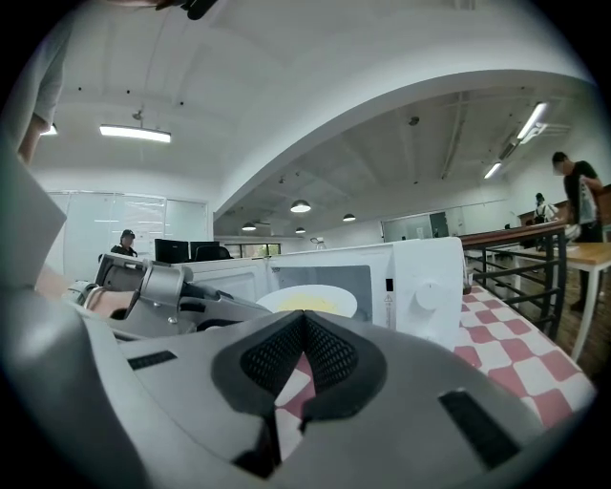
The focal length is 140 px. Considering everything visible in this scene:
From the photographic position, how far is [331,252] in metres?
0.287

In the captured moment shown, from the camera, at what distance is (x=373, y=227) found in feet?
16.517

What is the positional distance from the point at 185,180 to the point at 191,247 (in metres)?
2.325

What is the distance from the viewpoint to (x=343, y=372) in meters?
0.061

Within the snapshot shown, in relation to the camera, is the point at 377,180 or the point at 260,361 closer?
the point at 260,361

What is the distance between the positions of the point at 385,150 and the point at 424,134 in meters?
0.933

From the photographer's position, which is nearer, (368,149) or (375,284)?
(375,284)

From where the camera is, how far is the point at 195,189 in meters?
2.653

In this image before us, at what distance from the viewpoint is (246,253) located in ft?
17.785

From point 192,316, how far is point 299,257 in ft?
0.850

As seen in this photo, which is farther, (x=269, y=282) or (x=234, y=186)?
(x=234, y=186)

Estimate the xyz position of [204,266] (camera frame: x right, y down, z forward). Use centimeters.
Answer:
(-22.8, 5.3, 28.1)

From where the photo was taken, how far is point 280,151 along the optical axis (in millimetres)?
1471

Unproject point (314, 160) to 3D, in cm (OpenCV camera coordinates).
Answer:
(17.8, -193.2, 310.2)

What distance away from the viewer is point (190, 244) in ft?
4.416

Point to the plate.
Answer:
(308,302)

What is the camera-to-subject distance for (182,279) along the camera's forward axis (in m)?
0.083

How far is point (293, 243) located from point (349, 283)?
215.62 inches
